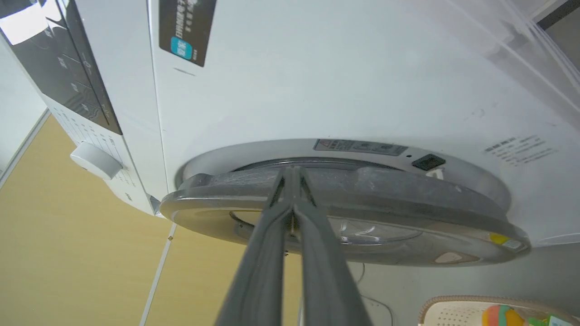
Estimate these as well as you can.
Looking through the camera, the surface at [64, 99] is about 22.7 cm away.
The surface at [449, 292] has a depth from the camera of 57.4 cm.
The actual distance between the surface at [529, 287] and the surface at [449, 292] is close to 18.4 cm.
In this photo, of the surface at [518, 264] and the surface at [407, 293], the one closer to the camera is the surface at [518, 264].
Taking depth into account, the surface at [518, 264] and the surface at [103, 130] are 79.3 cm apart.
The Euclidean distance from the surface at [407, 293] to the surface at [527, 287] measures 32.9 cm.
